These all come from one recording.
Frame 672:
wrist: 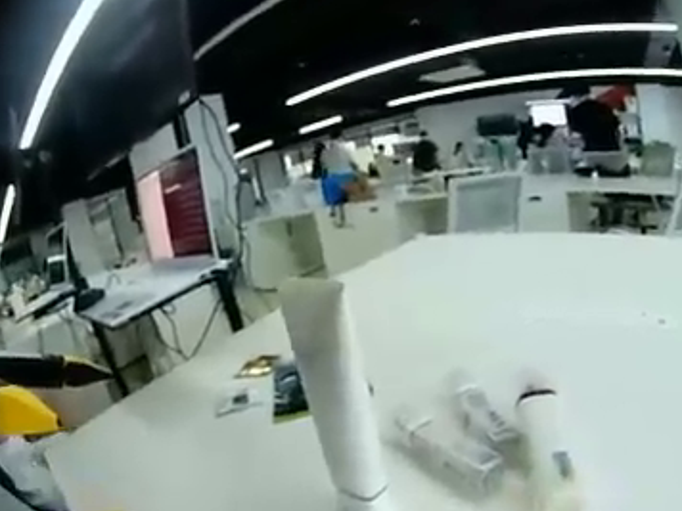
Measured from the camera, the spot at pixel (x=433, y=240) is 1.22 m away.
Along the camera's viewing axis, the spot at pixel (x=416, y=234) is 2.93 m out.
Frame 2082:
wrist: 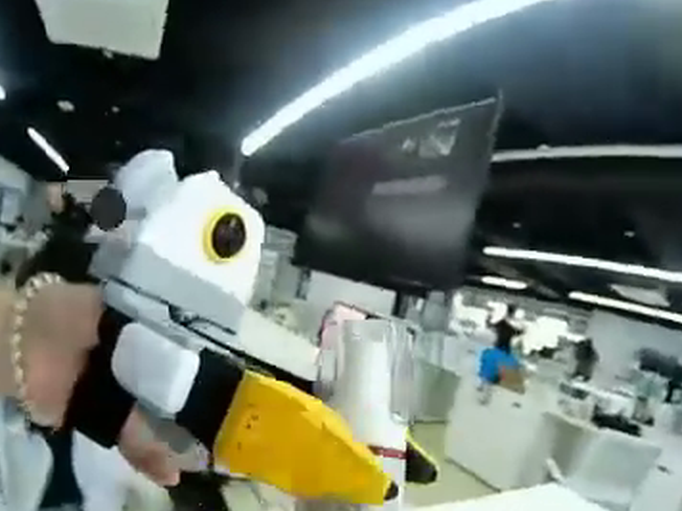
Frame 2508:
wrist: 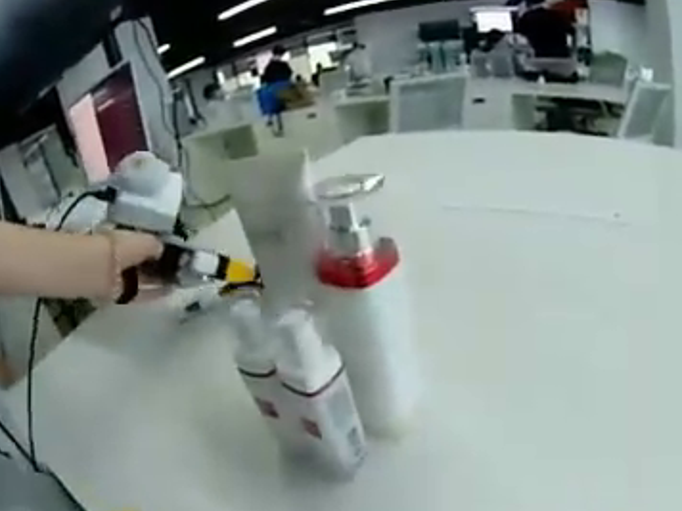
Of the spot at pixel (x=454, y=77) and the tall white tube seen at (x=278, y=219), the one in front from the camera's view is the tall white tube seen at (x=278, y=219).
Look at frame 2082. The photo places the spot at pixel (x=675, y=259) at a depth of 3.64 m.
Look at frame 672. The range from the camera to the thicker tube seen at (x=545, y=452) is 0.23 m.
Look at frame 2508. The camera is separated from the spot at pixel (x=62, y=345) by 0.50 m.
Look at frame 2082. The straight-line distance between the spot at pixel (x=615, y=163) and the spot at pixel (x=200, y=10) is 3.33 m.
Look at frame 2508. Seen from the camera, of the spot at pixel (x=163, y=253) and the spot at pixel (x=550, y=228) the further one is the spot at pixel (x=550, y=228).
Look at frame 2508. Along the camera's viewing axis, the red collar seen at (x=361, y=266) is 0.20 m out.
